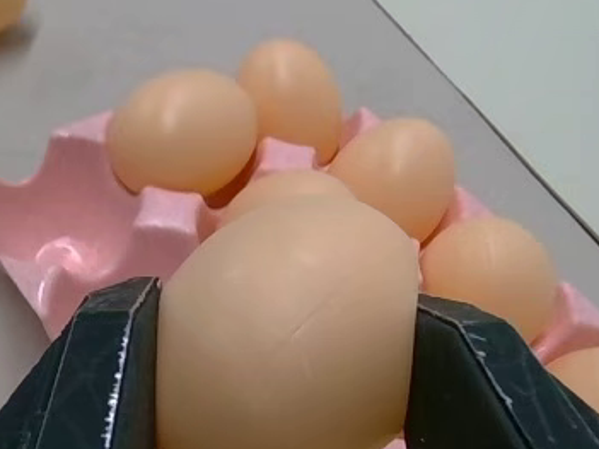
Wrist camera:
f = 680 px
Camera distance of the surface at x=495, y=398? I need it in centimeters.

6.9

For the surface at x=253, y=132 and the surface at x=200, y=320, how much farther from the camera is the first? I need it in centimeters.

13.3

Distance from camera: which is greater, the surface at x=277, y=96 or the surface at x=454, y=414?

surface at x=277, y=96

